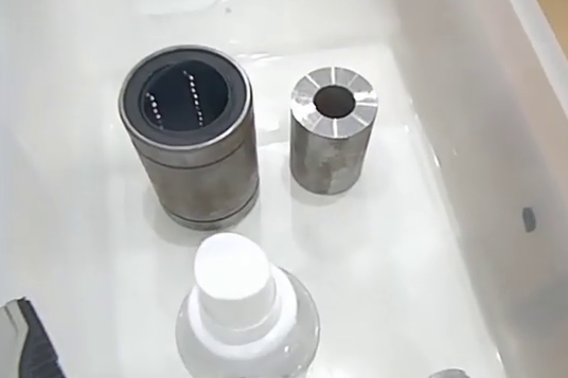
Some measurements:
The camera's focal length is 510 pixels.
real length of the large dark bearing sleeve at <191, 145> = 7.7 cm
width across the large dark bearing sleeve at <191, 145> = 4.7 cm
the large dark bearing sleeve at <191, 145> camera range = 18.7 cm
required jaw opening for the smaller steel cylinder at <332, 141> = 3.5 cm
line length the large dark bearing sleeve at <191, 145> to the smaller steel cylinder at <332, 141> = 6.0 cm
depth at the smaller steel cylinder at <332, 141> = 21.5 cm
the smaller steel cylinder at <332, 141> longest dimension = 6.0 cm
